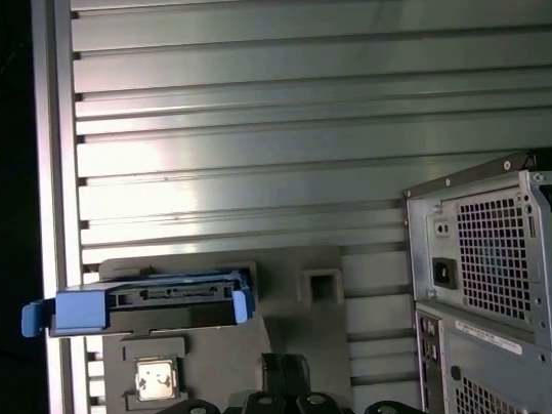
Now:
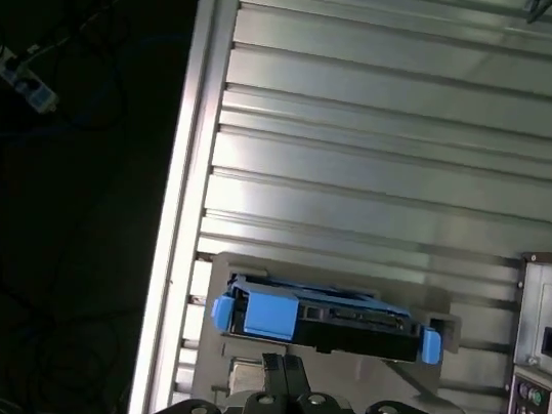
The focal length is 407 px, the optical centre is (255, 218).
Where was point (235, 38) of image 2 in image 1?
[75, 48]
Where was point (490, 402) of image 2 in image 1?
[405, 344]
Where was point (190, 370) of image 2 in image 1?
[101, 381]
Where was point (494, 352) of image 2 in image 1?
[397, 294]
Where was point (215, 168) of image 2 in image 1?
[87, 179]
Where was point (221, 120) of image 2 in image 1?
[80, 131]
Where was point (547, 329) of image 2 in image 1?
[434, 260]
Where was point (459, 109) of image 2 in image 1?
[310, 65]
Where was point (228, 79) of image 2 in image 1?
[78, 89]
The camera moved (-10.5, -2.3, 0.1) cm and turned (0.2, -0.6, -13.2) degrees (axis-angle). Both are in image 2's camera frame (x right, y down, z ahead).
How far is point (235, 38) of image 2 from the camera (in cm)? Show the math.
In image 1: (75, 48)
Lens distortion: small
With the camera's turn undone = (75, 48) rotated by (-0.2, 0.6, 13.2) degrees = (123, 14)
Parallax in x = 123 - 235 = -112 px
Pixels from centre = 123 - 255 = -132 px
Depth = (focal length · move right - pixels from centre · move ahead) / parallax = (407 · (-10.5) - (-132) · 0.1) / (-112) = (-4273.5 - (-13.2)) / (-112) = -4260.3 / (-112) = 38.0 cm
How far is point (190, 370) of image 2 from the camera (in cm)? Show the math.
In image 1: (101, 381)
Lens distortion: small
With the camera's turn undone = (101, 381) rotated by (-0.2, 0.6, 13.2) degrees = (72, 343)
Parallax in x = 72 - 190 = -118 px
Pixels from centre = 72 - 255 = -183 px
Depth = (focal length · move right - pixels from centre · move ahead) / parallax = (407 · (-10.5) - (-183) · 0.1) / (-118) = (-4273.5 - (-18.3)) / (-118) = -4255.2 / (-118) = 36.1 cm
